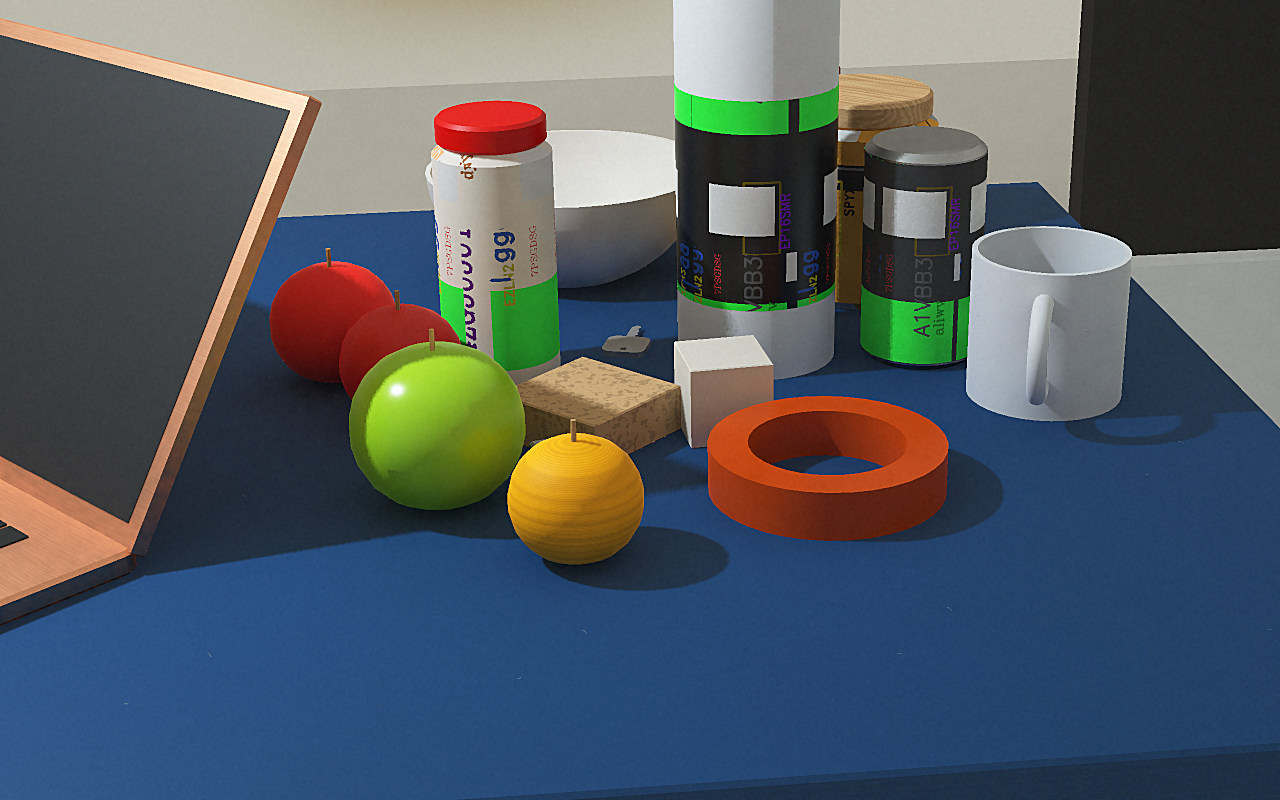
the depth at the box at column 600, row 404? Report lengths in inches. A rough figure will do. 39
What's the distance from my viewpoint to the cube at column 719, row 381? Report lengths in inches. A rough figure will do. 39
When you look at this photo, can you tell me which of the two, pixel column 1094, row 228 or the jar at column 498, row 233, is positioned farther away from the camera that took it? pixel column 1094, row 228
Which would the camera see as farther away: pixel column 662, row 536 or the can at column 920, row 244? can at column 920, row 244
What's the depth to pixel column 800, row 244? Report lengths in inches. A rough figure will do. 42
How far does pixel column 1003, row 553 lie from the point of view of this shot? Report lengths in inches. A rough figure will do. 35
